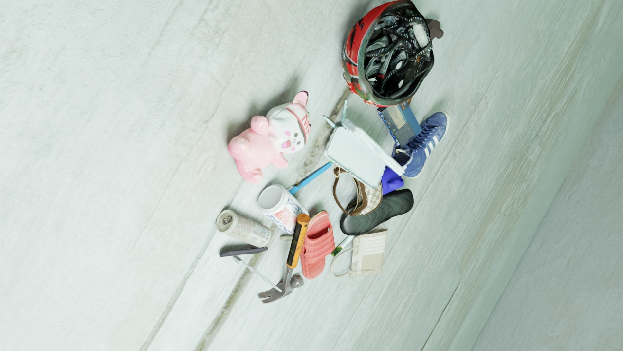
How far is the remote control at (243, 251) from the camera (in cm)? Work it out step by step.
Opposite edges: (219, 254), (267, 249)
Actual size across the view ≈ 11.5 cm
Apparent size = sqrt((267 - 219)^2 + (254 - 249)^2) = 48 px
Focal length ≈ 450 px
Depth = focal length * actual size / apparent size = 450 * 11.5 / 48 = 107.8 cm
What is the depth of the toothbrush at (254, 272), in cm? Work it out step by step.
Opposite edges: (233, 256), (281, 291)
Actual size across the view ≈ 13.4 cm
Apparent size = sqrt((281 - 233)^2 + (291 - 256)^2) = 59 px
Depth = focal length * actual size / apparent size = 450 * 13.4 / 59 = 102.2 cm
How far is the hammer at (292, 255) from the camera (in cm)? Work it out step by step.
Opposite edges: (308, 215), (264, 303)
Actual size across the view ≈ 24.4 cm
Apparent size = sqrt((308 - 264)^2 + (303 - 215)^2) = 98 px
Depth = focal length * actual size / apparent size = 450 * 24.4 / 98 = 112.0 cm
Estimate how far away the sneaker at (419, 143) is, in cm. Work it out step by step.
Opposite edges: (444, 111), (403, 175)
Actual size across the view ≈ 23.3 cm
Apparent size = sqrt((444 - 403)^2 + (175 - 111)^2) = 76 px
Depth = focal length * actual size / apparent size = 450 * 23.3 / 76 = 138.0 cm
